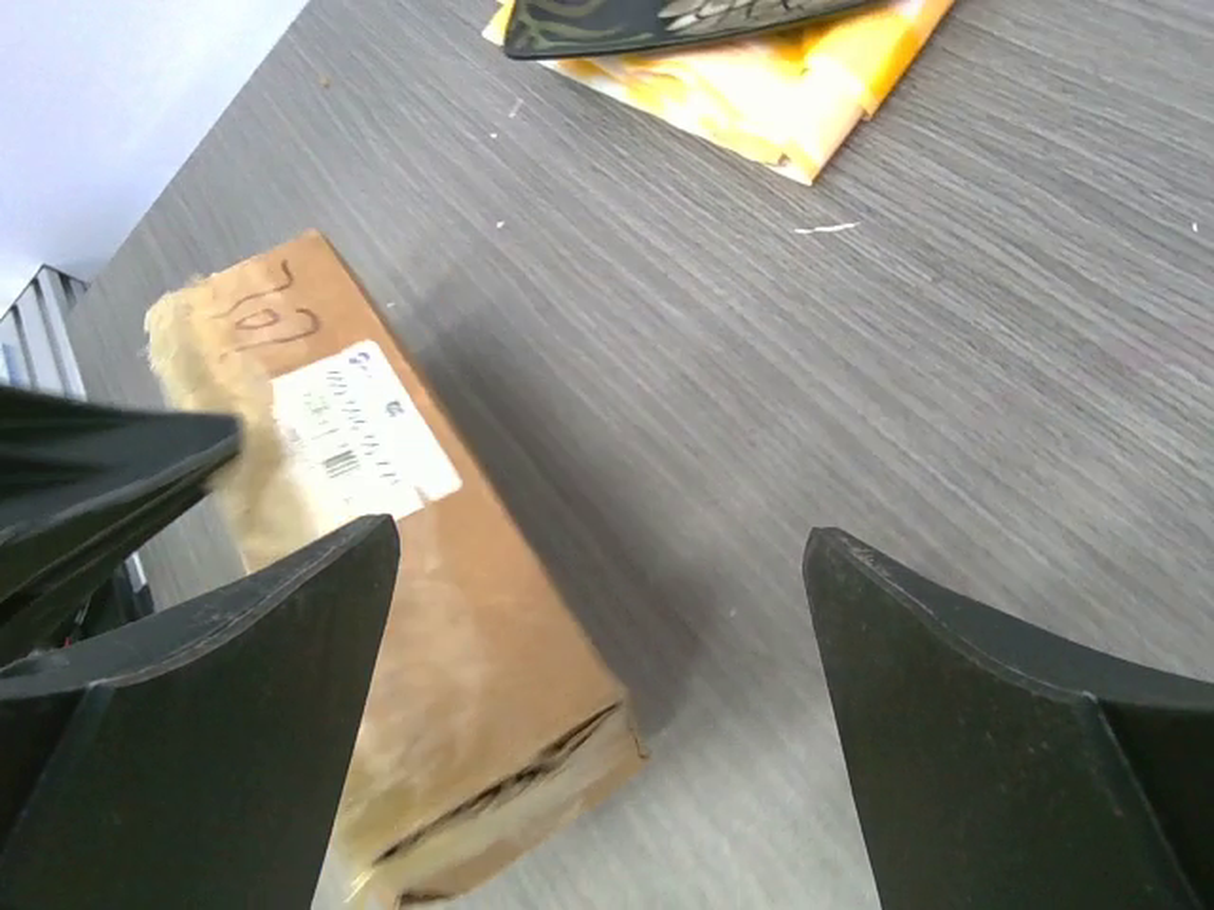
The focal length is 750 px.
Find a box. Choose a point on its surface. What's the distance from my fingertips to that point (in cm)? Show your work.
Where the fingertips would meet: pixel (595, 544), depth ≈ 14.9 cm
Box: pixel (499, 730), depth ≈ 19.7 cm
Ahead = object depth - fingertip depth = 19.7 - 14.9 = 4.8 cm
Right of the fingertips ≈ -2.6 cm
Down from the fingertips ≈ 5.6 cm
Distance = sqrt(ahead^2 + right^2 + down^2) = sqrt(4.8^2 + (-2.6)^2 + 5.6^2) = 7.8 cm
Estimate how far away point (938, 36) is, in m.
0.28
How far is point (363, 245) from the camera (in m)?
0.41
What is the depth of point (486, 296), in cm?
35.3
